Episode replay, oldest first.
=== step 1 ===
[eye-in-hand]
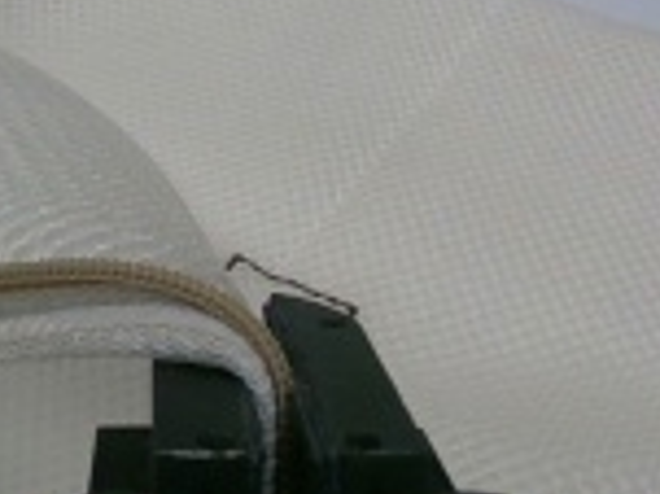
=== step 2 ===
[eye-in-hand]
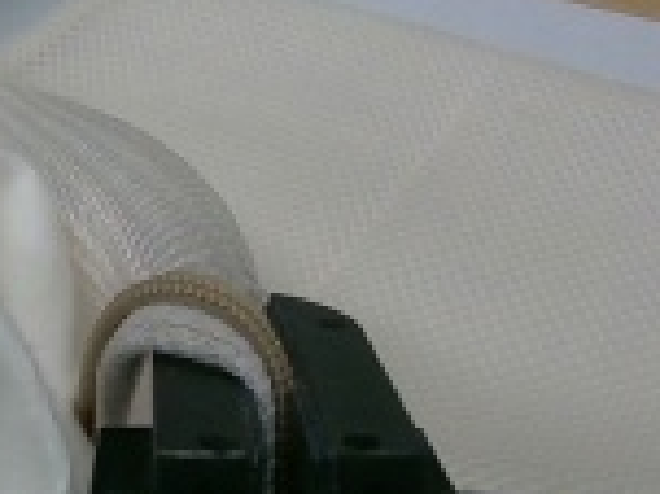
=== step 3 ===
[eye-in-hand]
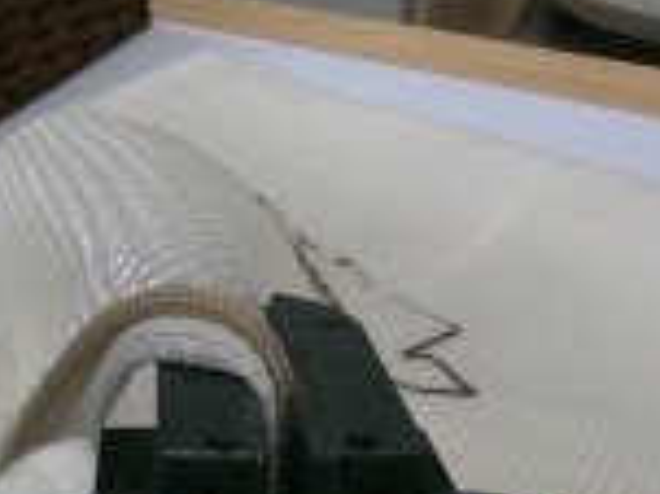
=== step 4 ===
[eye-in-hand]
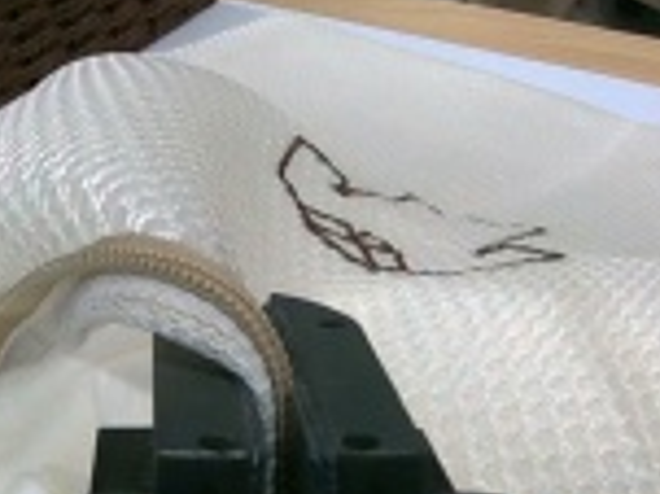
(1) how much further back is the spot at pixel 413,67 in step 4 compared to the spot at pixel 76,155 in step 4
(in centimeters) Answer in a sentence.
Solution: That's about 23.6 cm.
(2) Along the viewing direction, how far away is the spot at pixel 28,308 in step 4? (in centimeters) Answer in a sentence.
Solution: I'd say 13.7 cm.
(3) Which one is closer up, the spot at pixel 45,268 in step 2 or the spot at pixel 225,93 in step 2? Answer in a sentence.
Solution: The spot at pixel 45,268 in step 2 is closer.
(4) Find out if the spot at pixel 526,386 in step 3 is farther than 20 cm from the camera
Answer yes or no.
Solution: yes
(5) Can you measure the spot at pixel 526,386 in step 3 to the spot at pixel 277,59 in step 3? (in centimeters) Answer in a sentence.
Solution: I get 22.7 cm.
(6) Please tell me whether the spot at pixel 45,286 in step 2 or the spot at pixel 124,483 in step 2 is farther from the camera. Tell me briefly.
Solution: The spot at pixel 45,286 in step 2, by depth.
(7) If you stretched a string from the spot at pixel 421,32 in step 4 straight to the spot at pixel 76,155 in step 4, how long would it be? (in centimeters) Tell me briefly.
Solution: Roughly 32.0 cm in a straight line.
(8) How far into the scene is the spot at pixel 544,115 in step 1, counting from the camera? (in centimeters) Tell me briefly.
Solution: Maybe 28.0 cm.
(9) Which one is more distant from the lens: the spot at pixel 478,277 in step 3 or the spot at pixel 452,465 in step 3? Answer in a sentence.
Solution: The spot at pixel 478,277 in step 3 lies farther out.
